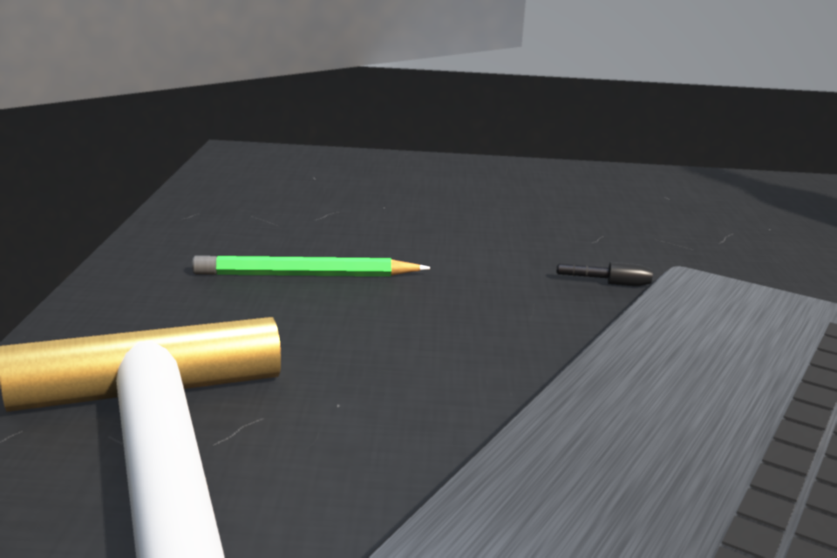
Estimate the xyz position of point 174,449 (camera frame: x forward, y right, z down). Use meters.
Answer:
(0.303, -0.082, 0.057)

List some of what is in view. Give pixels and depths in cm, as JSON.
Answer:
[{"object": "hammer", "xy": [150, 411], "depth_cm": 32.3}, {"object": "pencil", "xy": [301, 266], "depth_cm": 50.5}]

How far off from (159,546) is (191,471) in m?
0.038

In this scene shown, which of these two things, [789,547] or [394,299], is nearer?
[789,547]

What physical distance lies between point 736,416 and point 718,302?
0.391ft

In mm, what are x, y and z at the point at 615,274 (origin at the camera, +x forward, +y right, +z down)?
(512, 112, -3)

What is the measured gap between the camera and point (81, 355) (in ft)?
1.191

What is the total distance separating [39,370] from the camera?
35.7 centimetres

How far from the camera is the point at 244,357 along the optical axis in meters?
0.383

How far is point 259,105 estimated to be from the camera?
3956 mm

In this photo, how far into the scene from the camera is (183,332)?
0.380 m

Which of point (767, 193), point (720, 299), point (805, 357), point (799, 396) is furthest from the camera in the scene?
point (767, 193)

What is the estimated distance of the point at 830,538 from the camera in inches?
11.62

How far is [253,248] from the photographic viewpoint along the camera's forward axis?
0.547 meters

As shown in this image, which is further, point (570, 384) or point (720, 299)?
point (720, 299)

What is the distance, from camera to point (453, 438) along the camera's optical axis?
0.364 m

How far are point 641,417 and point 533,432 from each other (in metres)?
0.047

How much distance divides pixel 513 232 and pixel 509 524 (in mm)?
321
